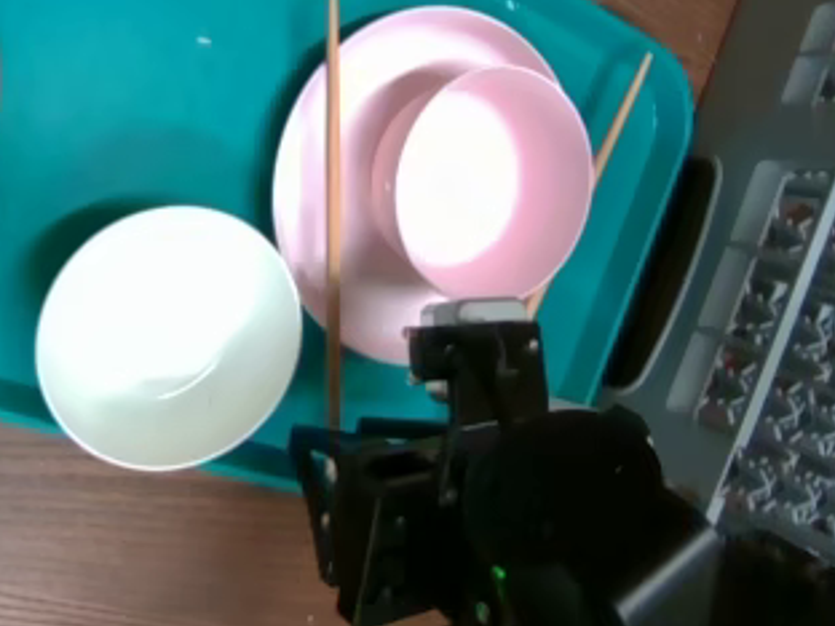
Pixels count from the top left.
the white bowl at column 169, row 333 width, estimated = 11.8 centimeters
